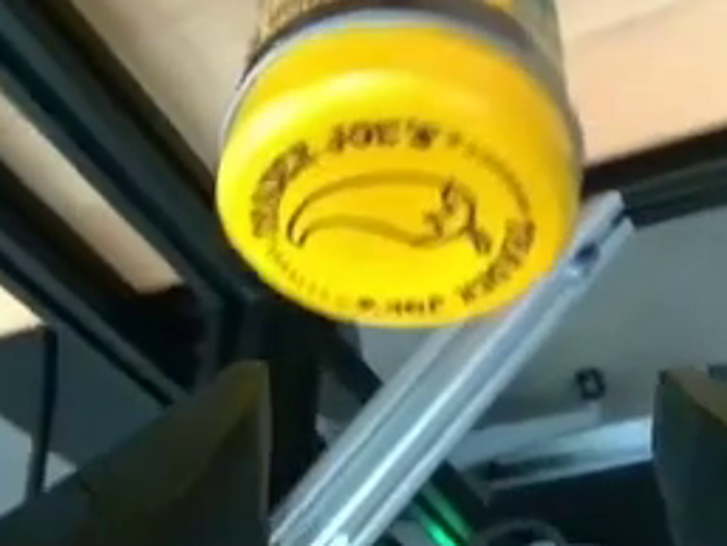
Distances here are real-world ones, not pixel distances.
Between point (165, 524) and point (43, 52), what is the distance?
175 millimetres

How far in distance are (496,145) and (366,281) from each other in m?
0.029

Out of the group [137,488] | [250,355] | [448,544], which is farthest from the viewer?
[448,544]

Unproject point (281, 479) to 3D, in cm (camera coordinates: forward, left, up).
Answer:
(25.2, 2.2, -5.6)

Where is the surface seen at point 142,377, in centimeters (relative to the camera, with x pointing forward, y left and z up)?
(30.0, 7.2, -3.4)

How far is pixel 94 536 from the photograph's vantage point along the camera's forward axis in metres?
0.065

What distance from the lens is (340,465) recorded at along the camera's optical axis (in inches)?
9.97

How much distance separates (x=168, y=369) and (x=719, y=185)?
18.2 centimetres

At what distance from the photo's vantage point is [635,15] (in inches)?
8.89

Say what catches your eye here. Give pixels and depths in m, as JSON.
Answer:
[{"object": "yellow-capped jar", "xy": [405, 66], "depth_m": 0.113}]

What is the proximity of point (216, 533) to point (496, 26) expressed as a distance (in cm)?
7.4

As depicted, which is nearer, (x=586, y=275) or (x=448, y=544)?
(x=586, y=275)

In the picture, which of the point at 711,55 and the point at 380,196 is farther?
the point at 711,55

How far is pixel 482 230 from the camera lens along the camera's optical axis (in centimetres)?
12.4

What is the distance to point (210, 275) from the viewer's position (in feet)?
0.902

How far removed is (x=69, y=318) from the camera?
292 millimetres

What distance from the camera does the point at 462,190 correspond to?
0.120 meters

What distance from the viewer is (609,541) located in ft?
5.011
